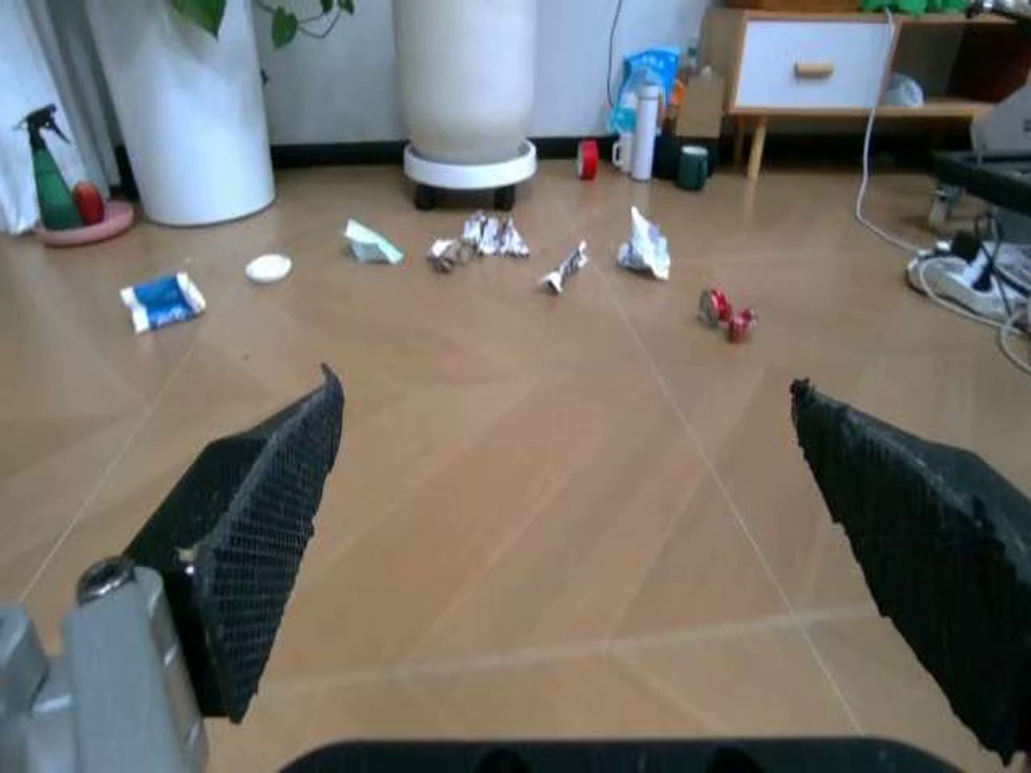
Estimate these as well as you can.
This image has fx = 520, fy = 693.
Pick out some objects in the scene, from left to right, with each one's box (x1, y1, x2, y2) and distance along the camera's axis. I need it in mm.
1. green spray bottle: [16, 105, 84, 230], 1276 mm
2. large white planter: [85, 0, 275, 225], 1290 mm
3. blue snack wrapper: [121, 272, 206, 333], 988 mm
4. white round lid: [245, 254, 292, 283], 1142 mm
5. crumpled white paper: [342, 219, 404, 264], 1210 mm
6. large white planter: [393, 0, 536, 164], 1315 mm
7. red tape roll: [577, 140, 599, 180], 1693 mm
8. blue snack wrapper: [607, 47, 680, 134], 1744 mm
9. crumpled white paper: [617, 208, 670, 280], 1154 mm
10. white thermos bottle: [631, 84, 662, 182], 1677 mm
11. dark green cup: [677, 145, 709, 192], 1600 mm
12. wooden cabinet: [701, 8, 1013, 179], 1590 mm

